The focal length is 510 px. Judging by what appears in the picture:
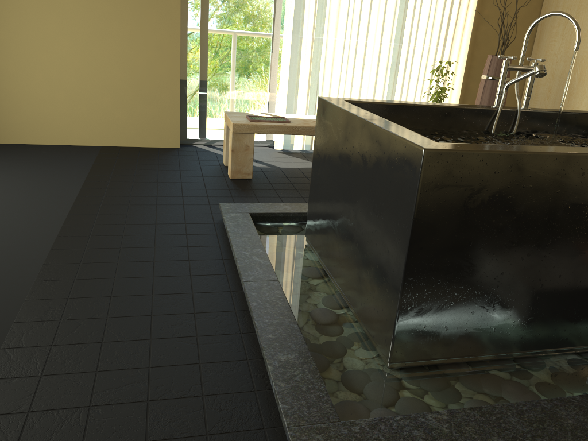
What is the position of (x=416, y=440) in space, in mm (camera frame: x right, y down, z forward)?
(307, 574, 1282)

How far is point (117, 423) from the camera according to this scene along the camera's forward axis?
1.36 m

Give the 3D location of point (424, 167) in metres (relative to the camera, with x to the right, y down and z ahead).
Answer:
(0.36, -0.13, 1.42)

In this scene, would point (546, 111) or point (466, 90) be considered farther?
point (466, 90)

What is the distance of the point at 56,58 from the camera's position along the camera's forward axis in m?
3.96

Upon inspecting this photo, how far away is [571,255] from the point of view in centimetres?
165

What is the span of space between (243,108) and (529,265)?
3.39 meters

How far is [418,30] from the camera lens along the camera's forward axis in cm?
450

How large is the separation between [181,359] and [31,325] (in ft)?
1.83

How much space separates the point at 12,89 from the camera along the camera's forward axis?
396cm

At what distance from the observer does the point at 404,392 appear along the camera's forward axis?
1.56m

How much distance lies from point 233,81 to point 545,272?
11.2 ft

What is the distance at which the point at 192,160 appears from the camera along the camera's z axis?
13.3 ft

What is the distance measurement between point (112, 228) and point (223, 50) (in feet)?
7.64

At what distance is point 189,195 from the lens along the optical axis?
3.22 m

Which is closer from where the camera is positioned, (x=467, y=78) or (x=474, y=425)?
(x=474, y=425)

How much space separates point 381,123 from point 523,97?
152 inches

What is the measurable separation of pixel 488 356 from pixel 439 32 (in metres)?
3.58

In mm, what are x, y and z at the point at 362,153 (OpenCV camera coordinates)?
(247, -214, 1845)

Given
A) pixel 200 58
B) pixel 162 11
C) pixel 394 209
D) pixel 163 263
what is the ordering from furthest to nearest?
1. pixel 200 58
2. pixel 162 11
3. pixel 163 263
4. pixel 394 209

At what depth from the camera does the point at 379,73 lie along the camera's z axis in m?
4.54

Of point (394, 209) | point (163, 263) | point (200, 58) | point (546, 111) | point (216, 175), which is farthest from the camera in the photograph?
point (200, 58)

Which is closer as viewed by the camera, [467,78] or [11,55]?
[11,55]
